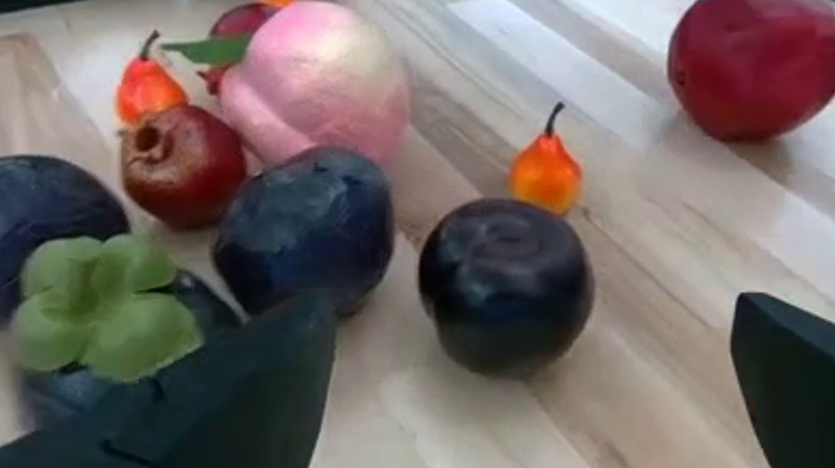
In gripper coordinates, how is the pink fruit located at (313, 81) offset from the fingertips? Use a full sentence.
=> For the jaws to reach the pink fruit located at (313, 81), they need to travel 2.8 inches to the left, 0.1 inches up and 6.9 inches forward.
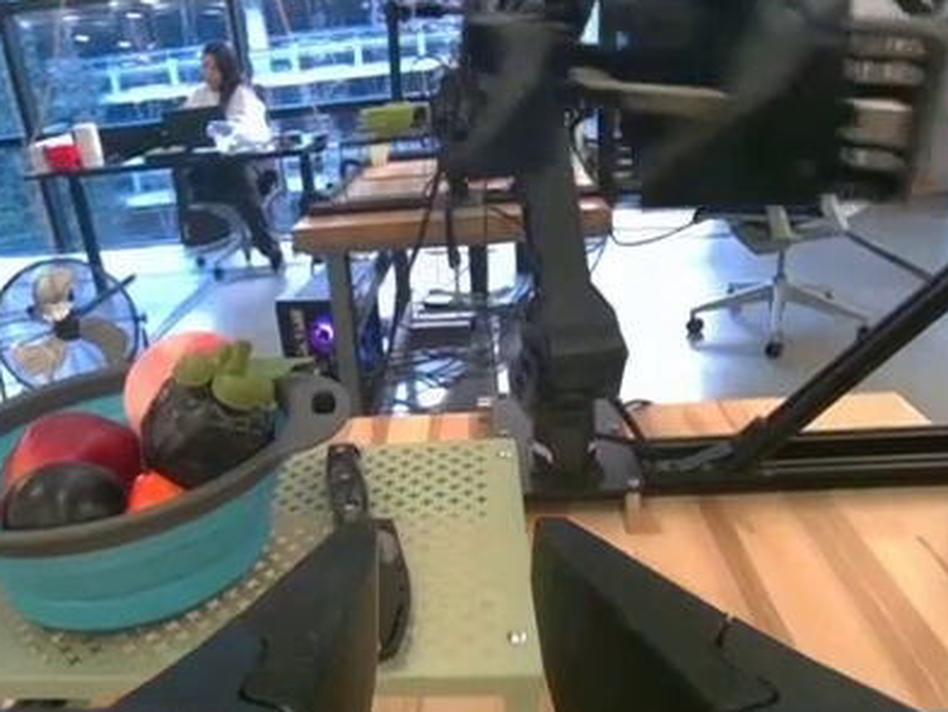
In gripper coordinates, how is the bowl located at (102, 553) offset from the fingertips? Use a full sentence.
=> For the jaws to reach the bowl located at (102, 553), they need to travel 5.2 inches to the left, 4.3 inches down and 7.4 inches forward.
